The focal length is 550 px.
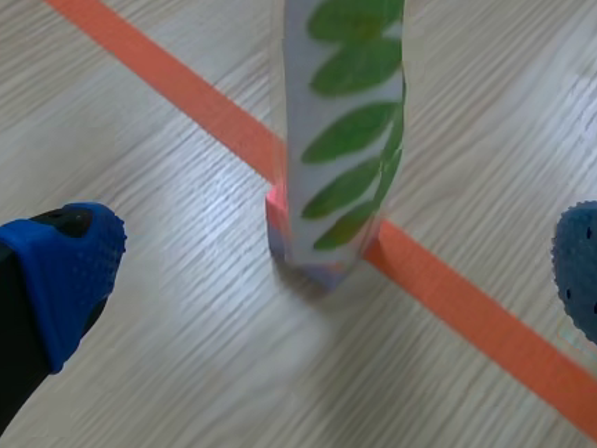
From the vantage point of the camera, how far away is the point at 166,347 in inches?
7.91

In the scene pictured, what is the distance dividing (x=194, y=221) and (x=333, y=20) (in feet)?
0.439

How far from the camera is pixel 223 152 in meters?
0.239

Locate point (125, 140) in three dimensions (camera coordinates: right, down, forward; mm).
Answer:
(-78, -38, 242)

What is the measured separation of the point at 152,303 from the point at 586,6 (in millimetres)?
265

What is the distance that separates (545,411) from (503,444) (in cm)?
2.0

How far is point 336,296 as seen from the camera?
0.210 metres

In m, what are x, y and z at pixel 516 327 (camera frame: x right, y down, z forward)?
(0.082, 0.039, 0.205)

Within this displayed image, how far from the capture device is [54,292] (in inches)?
3.55

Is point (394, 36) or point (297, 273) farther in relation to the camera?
point (297, 273)

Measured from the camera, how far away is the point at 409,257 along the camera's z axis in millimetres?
217

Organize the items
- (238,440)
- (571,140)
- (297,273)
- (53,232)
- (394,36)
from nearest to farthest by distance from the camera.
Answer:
(53,232), (394,36), (238,440), (297,273), (571,140)

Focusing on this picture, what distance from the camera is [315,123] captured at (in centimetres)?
12.8

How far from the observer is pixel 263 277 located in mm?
213

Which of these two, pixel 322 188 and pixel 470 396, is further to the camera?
pixel 470 396

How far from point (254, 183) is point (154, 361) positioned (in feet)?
0.271

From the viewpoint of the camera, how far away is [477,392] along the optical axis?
0.194 meters
